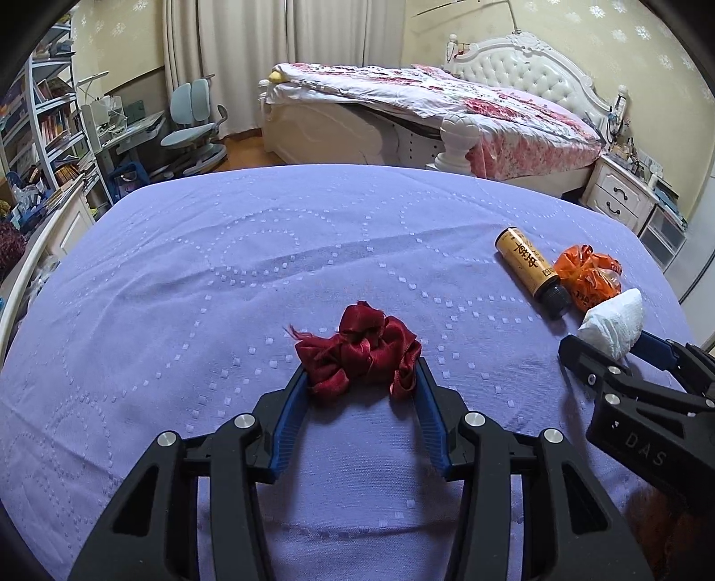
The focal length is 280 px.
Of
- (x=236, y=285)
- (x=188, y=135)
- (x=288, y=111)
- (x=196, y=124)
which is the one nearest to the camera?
(x=236, y=285)

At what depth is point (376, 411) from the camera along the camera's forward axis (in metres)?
0.11

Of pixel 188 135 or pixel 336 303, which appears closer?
pixel 336 303

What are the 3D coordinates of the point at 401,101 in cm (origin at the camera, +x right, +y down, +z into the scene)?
(11.4, -53.4, 58.8)

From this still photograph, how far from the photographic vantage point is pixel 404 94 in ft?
1.98

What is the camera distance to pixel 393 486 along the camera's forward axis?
9.2 cm

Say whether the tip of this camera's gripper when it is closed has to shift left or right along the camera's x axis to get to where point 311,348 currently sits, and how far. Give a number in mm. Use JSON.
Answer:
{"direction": "left", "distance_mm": 19}

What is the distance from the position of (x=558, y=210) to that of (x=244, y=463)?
1.139 feet

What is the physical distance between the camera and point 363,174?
0.26 metres

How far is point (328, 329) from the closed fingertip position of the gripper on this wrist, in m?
0.03

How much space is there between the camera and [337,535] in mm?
78

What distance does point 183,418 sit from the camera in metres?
0.10

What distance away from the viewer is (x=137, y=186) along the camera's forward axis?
122.0 cm

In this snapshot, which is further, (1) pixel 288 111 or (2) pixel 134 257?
(1) pixel 288 111

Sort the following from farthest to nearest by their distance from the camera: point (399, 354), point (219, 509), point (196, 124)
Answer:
point (196, 124) → point (399, 354) → point (219, 509)

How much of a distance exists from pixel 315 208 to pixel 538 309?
0.18 meters

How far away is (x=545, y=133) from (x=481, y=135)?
1.784 feet

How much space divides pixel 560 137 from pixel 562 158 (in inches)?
4.26

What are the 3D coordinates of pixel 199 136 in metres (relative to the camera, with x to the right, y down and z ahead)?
(-1.176, -1.211, 1.495)

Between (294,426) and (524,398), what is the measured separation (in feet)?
0.36

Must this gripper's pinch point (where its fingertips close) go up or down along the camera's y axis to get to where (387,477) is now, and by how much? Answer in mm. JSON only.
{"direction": "down", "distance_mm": 38}

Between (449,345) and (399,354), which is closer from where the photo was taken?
(399,354)

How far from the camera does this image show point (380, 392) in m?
0.12

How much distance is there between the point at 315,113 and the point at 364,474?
1.36 m

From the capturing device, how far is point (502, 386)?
0.12 m

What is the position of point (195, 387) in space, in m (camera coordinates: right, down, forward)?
(-0.082, 0.043, 0.115)

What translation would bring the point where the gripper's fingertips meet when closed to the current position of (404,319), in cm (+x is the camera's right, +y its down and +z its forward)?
(2.4, -2.5, 1.6)
